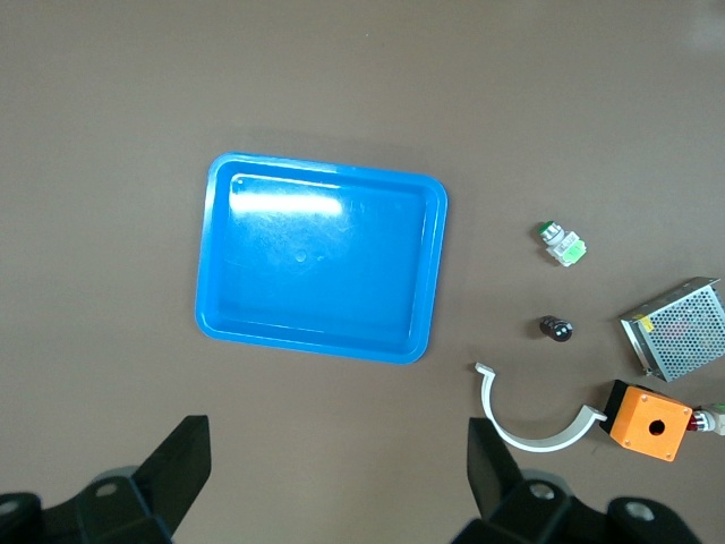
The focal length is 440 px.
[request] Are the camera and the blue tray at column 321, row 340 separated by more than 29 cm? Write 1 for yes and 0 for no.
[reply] 1
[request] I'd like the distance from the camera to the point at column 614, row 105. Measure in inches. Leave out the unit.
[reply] 23.9
